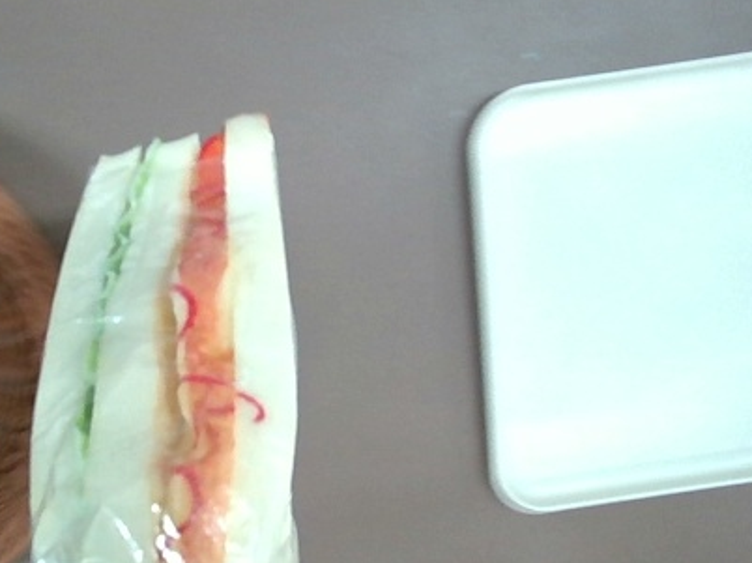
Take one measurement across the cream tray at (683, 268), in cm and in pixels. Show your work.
Real span ≈ 26.8 cm
Edge pixels: (666, 66), (695, 488)
Apparent span = √((695 - 666)² + (488 - 66)²) = 423 px
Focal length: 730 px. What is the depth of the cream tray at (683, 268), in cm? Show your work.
Distance = focal length · real span / apparent span = 730 · 26.8 / 423 = 46.3 cm
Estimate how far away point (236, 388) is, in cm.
12.7
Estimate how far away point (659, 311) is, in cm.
44.8
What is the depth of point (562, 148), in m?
0.421
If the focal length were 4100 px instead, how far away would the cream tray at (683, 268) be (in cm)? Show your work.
Distance = focal length · real span / apparent span = 4100 · 26.8 / 423 = 259.8 cm
